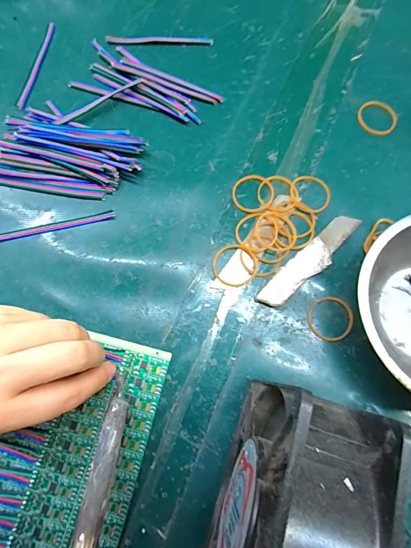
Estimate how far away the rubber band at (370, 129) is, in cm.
28.4
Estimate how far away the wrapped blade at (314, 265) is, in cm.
24.6
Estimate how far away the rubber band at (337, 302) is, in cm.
23.6
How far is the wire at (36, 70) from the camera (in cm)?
29.4
